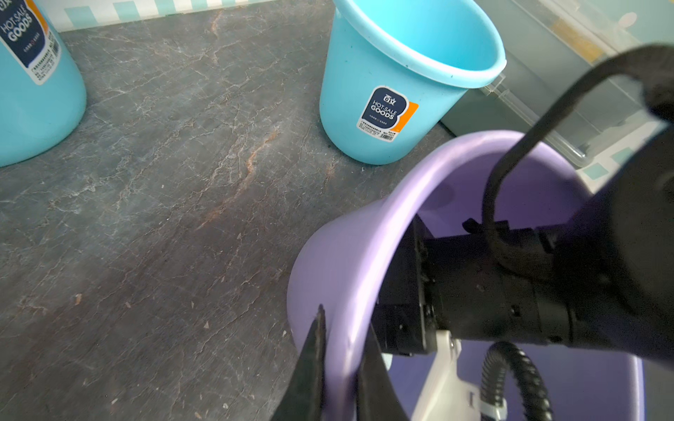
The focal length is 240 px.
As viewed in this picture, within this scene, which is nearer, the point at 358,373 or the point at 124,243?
the point at 358,373

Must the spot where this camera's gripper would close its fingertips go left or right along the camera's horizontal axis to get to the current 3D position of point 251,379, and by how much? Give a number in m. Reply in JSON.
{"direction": "left", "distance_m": 0.085}

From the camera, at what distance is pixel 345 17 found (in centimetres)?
21.5

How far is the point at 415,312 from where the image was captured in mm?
107

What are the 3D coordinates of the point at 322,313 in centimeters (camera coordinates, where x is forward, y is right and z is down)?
(8.3, -0.6, 3.6)

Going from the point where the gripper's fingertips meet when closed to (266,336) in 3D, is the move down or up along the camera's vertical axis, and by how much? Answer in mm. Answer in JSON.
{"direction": "down", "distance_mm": 77}

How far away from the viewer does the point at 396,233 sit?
78 millimetres

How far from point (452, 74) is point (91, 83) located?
1.435ft

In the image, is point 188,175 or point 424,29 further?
point 424,29

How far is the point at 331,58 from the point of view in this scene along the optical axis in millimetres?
288

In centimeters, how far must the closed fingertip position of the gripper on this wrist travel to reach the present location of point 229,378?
19.0

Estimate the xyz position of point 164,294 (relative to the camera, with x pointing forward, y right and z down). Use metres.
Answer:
(0.233, -0.174, 0.083)

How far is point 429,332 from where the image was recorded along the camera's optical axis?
0.111 metres

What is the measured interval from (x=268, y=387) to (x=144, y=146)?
0.972 feet

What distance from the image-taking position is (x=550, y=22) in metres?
0.333

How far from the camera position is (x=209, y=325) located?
23.2 centimetres

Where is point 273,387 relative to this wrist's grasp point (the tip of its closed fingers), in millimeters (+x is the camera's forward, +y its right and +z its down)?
(130, -64, 114)

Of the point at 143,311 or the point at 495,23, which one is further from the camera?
the point at 495,23

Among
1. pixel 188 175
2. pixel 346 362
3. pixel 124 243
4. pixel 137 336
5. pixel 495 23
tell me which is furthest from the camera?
pixel 495 23

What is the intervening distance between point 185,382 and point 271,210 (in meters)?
0.176

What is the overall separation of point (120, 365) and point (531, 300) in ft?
1.004

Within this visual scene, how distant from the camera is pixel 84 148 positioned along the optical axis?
10.57 inches

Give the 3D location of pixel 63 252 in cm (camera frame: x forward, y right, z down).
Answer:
(22.4, -26.4, 4.3)

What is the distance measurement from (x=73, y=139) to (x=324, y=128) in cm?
30.1

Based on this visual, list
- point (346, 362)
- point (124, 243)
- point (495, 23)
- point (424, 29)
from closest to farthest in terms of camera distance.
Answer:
point (346, 362), point (124, 243), point (424, 29), point (495, 23)

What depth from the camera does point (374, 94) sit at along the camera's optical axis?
260 millimetres

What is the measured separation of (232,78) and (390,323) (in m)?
0.413
